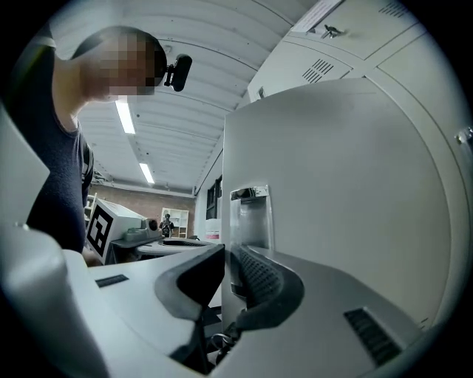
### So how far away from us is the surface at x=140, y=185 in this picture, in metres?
Approx. 3.49 metres.

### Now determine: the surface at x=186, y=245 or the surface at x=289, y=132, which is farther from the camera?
The surface at x=186, y=245.

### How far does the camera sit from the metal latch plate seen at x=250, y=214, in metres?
Approx. 0.11 metres.

